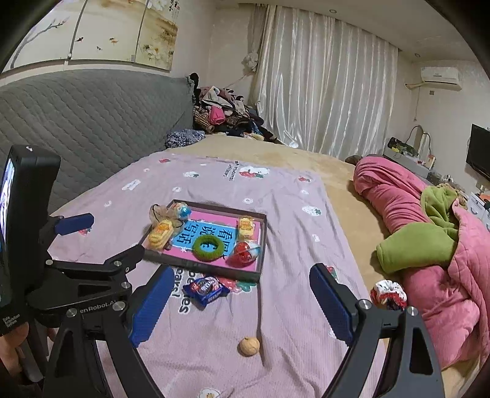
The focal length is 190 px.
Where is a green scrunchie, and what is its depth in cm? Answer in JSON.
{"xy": [205, 256], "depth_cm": 42.0}
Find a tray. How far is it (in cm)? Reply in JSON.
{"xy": [208, 219], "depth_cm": 56.3}
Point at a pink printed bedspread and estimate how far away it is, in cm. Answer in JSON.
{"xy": [189, 354], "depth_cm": 23.3}
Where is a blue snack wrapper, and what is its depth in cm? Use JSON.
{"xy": [205, 290], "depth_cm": 33.4}
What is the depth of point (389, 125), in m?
2.089
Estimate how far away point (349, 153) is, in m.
2.456
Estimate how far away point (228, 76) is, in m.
2.168
